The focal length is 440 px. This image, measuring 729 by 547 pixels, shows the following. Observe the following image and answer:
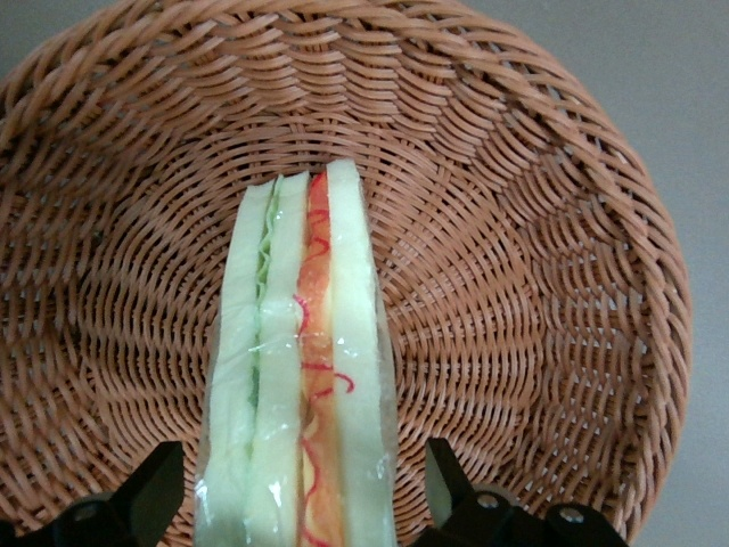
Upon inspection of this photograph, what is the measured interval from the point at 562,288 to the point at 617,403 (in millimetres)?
51

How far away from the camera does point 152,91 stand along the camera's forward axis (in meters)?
0.159

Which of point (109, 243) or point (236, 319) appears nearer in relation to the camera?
point (236, 319)

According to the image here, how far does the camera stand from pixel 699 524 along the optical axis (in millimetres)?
248

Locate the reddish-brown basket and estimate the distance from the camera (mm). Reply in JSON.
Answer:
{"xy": [537, 227], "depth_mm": 187}

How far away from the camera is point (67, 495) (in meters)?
0.200

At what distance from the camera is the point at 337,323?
5.11 inches

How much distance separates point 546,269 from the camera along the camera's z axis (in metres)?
0.195

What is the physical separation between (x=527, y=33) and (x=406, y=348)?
15.2cm

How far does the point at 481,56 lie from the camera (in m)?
0.140

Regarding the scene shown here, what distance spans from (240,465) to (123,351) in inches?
4.76

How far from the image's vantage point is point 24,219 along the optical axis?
0.167 m

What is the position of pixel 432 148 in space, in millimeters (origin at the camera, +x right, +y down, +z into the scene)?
(28, -56, 189)

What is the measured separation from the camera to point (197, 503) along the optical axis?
11.5 centimetres

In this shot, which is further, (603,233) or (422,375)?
(422,375)

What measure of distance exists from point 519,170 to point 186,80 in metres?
0.130

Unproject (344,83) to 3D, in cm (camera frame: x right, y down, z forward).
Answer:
(-0.9, -7.4, 16.7)
